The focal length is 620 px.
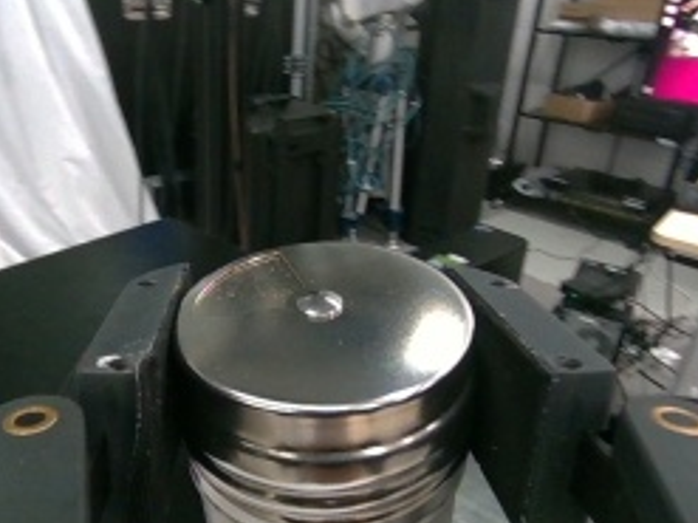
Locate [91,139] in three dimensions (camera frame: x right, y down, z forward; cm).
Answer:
(-79.3, -37.8, 181.3)

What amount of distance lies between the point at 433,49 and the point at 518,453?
7.850 ft

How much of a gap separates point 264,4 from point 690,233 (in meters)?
1.684

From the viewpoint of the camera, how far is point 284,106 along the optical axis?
2132 mm

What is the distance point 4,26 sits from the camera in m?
1.564

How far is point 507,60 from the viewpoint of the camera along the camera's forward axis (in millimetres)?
2384

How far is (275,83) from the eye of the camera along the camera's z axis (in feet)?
7.954

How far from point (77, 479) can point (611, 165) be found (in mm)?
3318

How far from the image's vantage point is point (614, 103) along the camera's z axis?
9.293 feet

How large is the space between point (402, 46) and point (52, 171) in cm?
132.7

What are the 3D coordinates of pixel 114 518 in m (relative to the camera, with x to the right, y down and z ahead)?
(-0.028, 0.031, 0.070)

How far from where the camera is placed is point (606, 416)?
0.076m

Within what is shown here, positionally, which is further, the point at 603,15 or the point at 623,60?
the point at 623,60

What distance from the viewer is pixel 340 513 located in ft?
0.236

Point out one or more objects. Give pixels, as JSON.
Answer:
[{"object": "round shiny lid", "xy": [320, 329]}]

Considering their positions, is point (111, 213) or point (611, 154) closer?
point (111, 213)

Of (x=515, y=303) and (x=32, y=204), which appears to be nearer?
(x=515, y=303)

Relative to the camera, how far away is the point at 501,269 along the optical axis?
1.786 m
